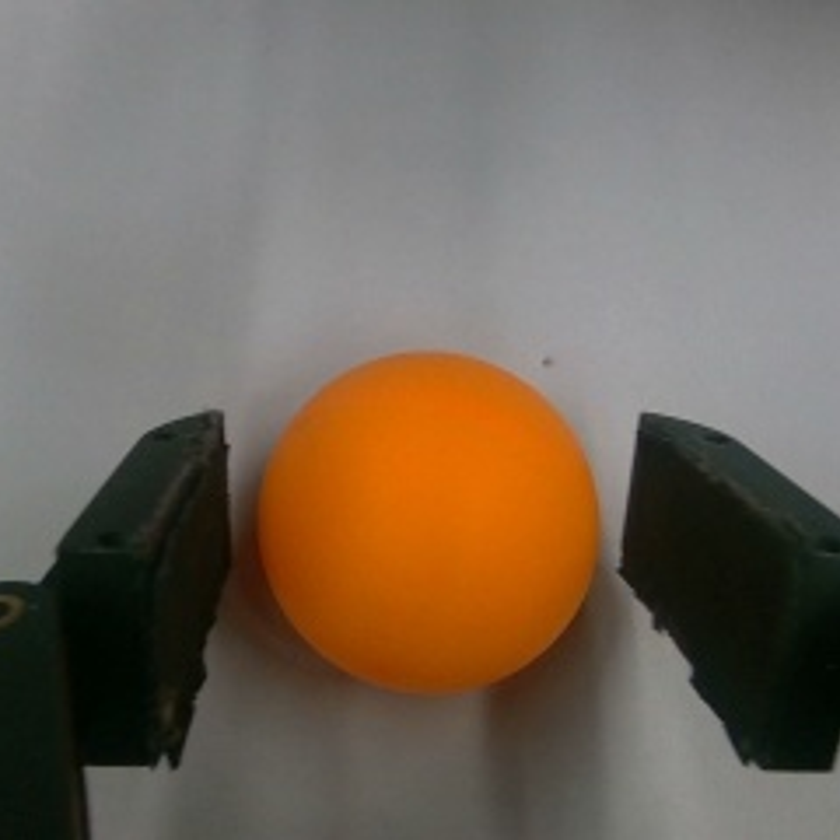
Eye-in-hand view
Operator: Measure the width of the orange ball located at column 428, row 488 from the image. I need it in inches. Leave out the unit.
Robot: 1.5
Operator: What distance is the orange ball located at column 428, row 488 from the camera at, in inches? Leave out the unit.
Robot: 3.1
